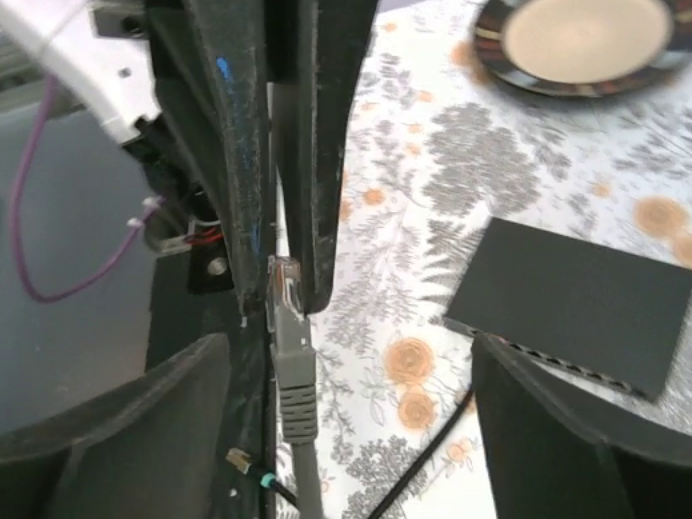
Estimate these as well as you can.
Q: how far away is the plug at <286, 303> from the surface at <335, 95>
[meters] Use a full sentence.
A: Measured point to point, the surface at <335, 95> and the plug at <286, 303> are 0.046 meters apart.
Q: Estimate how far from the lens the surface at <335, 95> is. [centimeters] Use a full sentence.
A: The distance from the camera to the surface at <335, 95> is 11.0 centimeters.
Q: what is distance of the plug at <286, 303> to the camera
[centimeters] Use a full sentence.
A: Along the camera's viewing axis, the plug at <286, 303> is 11.8 centimeters out.
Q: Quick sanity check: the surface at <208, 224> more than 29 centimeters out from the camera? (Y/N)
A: Y
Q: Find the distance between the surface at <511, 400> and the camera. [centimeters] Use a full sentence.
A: In camera coordinates, the surface at <511, 400> has a depth of 10.9 centimeters.
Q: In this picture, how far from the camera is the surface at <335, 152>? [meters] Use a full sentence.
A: The camera sees the surface at <335, 152> at a depth of 0.113 meters.
